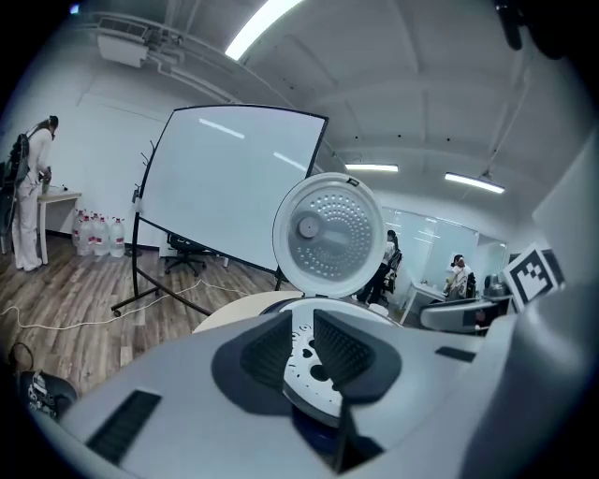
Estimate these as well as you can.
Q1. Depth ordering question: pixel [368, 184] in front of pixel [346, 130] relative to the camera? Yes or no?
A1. no

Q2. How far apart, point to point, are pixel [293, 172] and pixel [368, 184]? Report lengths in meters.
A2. 4.13

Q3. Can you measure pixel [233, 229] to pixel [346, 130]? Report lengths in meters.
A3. 3.85

